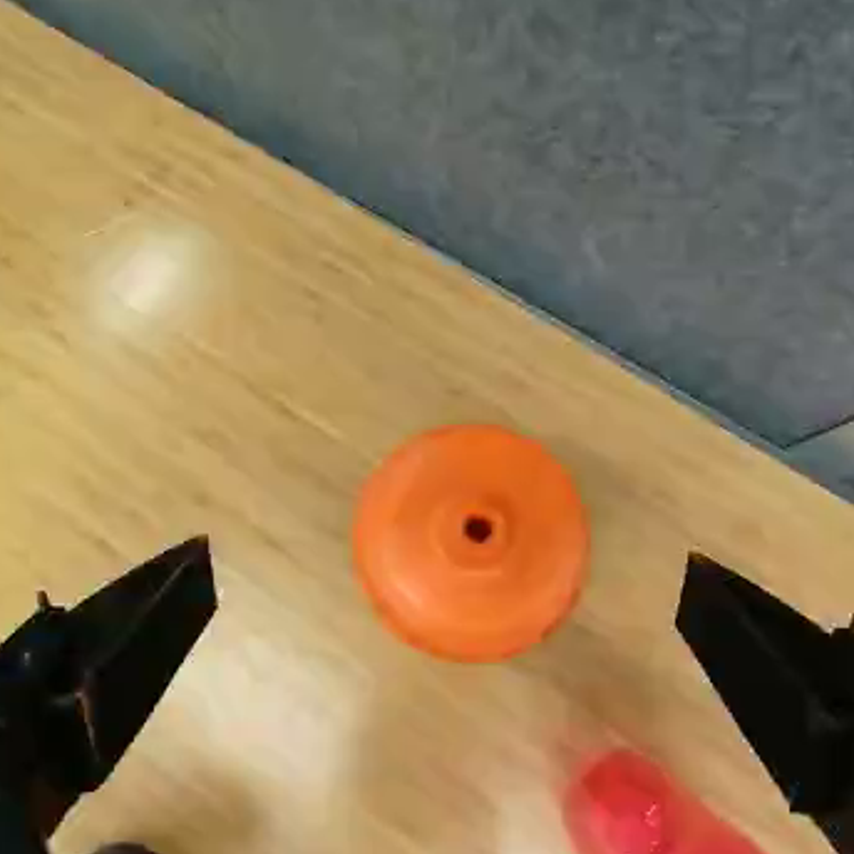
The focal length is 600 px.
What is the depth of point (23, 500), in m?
0.371
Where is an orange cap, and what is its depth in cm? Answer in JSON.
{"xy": [467, 515], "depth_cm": 15.8}
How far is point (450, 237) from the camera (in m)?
0.440
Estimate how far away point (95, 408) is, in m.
0.388
